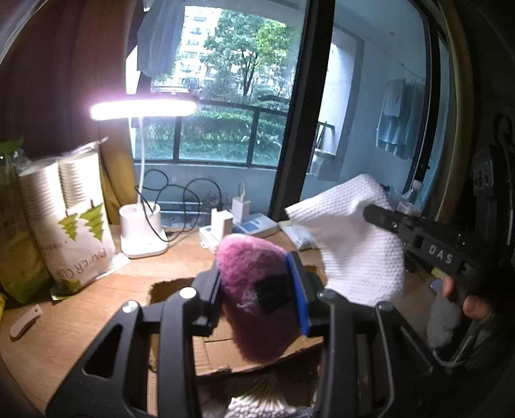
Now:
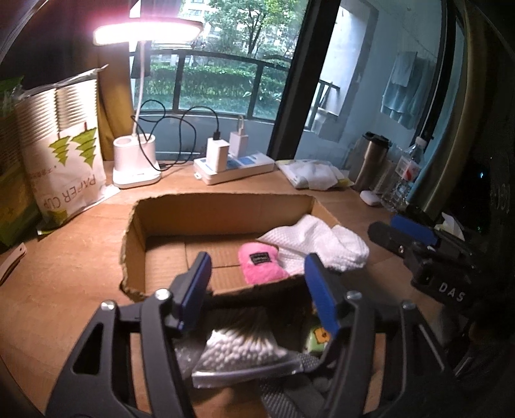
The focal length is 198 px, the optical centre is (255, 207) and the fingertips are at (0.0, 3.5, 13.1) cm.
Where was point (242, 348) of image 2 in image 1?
[258, 410]
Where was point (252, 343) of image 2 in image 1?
[267, 405]
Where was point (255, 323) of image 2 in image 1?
[268, 387]
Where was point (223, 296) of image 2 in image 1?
[240, 372]
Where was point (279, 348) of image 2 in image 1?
[289, 407]
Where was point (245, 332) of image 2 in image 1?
[260, 396]
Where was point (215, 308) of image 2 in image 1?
[233, 376]
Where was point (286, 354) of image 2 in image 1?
[296, 411]
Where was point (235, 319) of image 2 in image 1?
[251, 385]
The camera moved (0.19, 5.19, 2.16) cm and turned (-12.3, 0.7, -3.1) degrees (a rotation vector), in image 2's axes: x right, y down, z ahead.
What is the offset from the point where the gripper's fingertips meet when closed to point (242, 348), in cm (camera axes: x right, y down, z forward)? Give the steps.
Match in image 1: (258, 410)
Lens distortion: too large to triangulate
Depth by eye ≈ 12.8 cm
Right of the camera ≈ -1.0 cm
Down from the camera ≈ 11.3 cm
Offset = (right, down, depth) − fingertips = (-1.0, 11.3, 12.8) − (0.0, 3.5, 13.1) = (-1.0, 7.8, -0.3) cm
Is that point where the fingertips would close? no
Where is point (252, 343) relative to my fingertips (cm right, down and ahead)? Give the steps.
Match in image 1: (267, 405)
Lens distortion: too large to triangulate
Depth by eye ≈ 13.3 cm
Right of the camera ≈ -0.2 cm
Down from the camera ≈ 11.1 cm
Offset = (right, down, depth) − fingertips = (-0.2, 11.1, 13.3) − (0.0, 3.5, 13.1) = (-0.2, 7.6, 0.2) cm
Is that point where the fingertips would close? no
